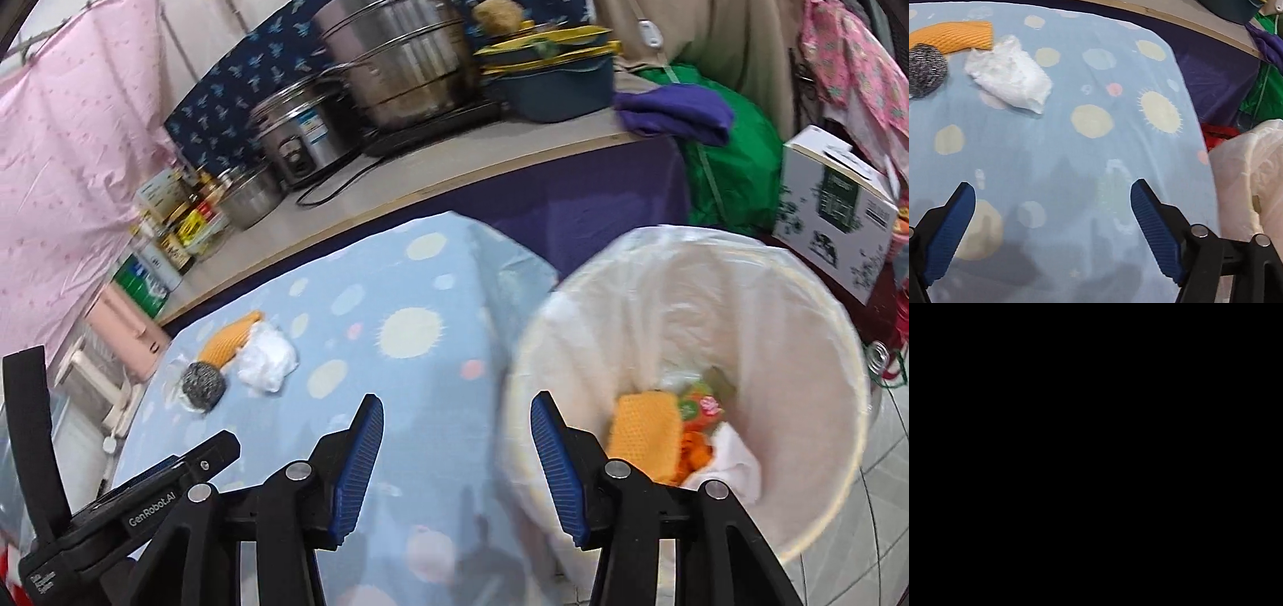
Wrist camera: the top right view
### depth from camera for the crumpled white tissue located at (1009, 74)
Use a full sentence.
The depth of the crumpled white tissue located at (1009, 74) is 0.234 m.

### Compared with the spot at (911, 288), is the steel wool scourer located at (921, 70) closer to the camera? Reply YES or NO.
NO

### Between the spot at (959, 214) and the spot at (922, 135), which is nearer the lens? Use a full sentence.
Comparing how far the spot at (922, 135) and the spot at (959, 214) are from the camera, the nearer is the spot at (959, 214).

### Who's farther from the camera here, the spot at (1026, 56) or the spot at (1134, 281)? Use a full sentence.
Of the spot at (1026, 56) and the spot at (1134, 281), the more remote from the camera is the spot at (1026, 56).

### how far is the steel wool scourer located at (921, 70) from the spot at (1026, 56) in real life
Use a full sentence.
The distance separating the spot at (1026, 56) and the steel wool scourer located at (921, 70) is roughly 0.124 m.

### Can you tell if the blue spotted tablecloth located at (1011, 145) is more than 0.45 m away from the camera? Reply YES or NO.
NO

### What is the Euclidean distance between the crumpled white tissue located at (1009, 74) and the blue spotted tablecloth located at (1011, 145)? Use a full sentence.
Going straight from the crumpled white tissue located at (1009, 74) to the blue spotted tablecloth located at (1011, 145) covers 0.078 m.

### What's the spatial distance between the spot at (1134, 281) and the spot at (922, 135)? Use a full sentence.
Taking depth into account, the spot at (1134, 281) and the spot at (922, 135) are 0.239 m apart.

